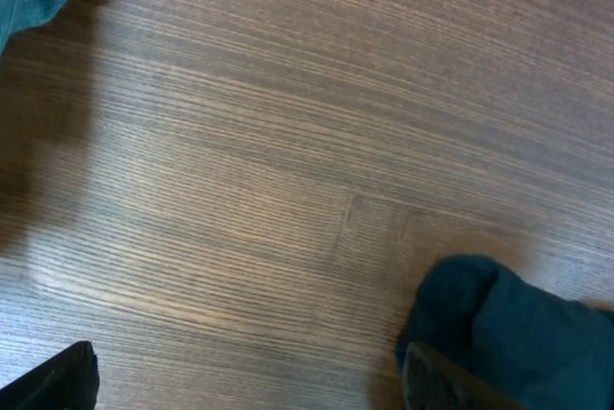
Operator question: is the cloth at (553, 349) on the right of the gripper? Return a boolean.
True
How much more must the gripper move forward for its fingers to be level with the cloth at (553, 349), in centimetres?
10.1 cm.
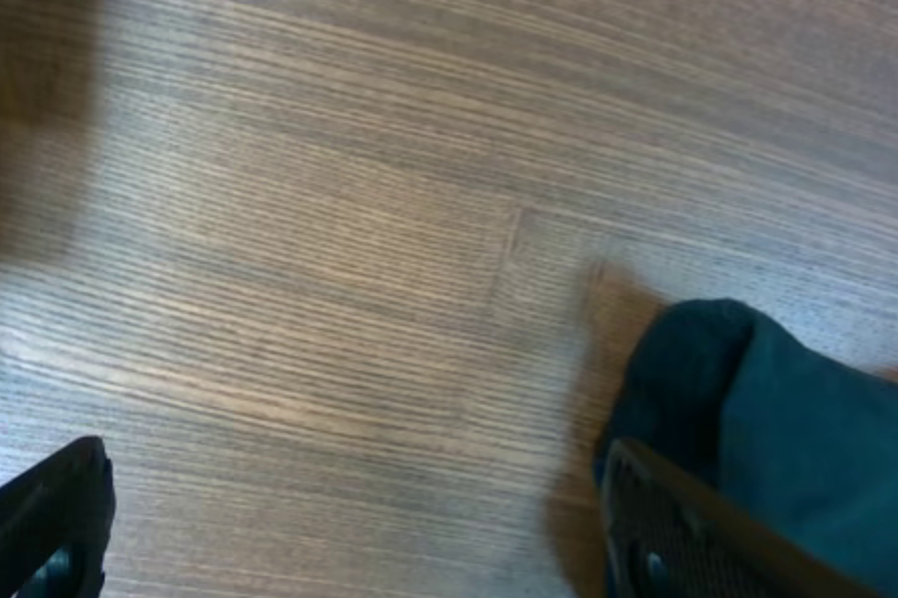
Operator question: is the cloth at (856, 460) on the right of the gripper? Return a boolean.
True
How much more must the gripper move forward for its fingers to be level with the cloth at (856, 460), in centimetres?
10.2 cm.
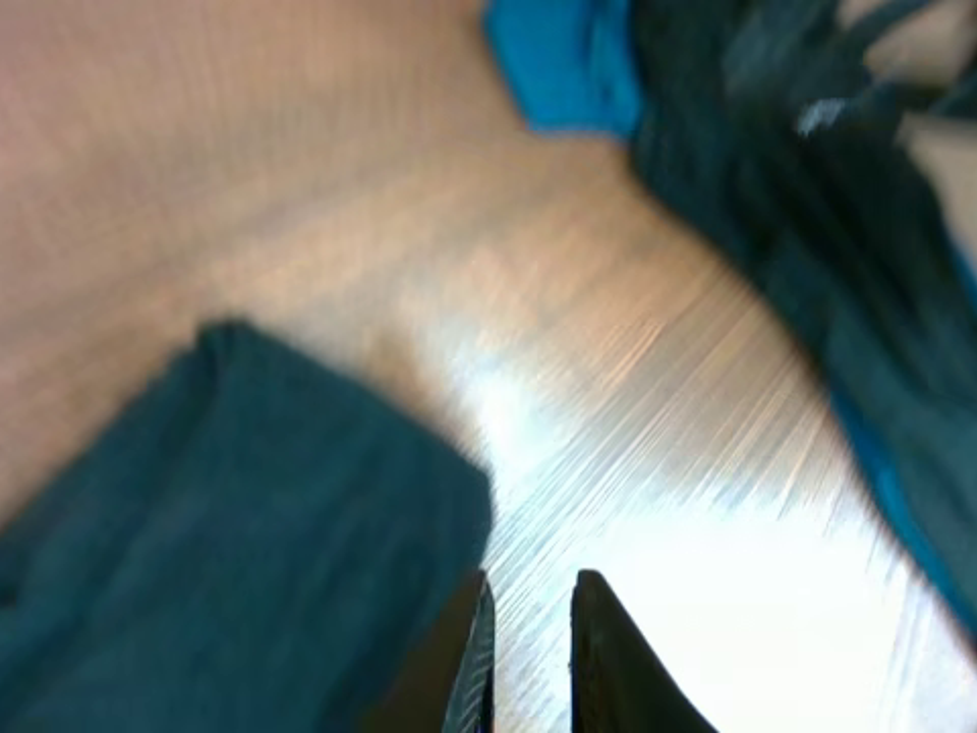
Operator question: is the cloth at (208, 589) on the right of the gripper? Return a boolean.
False
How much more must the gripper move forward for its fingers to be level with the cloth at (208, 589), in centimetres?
8.5 cm.
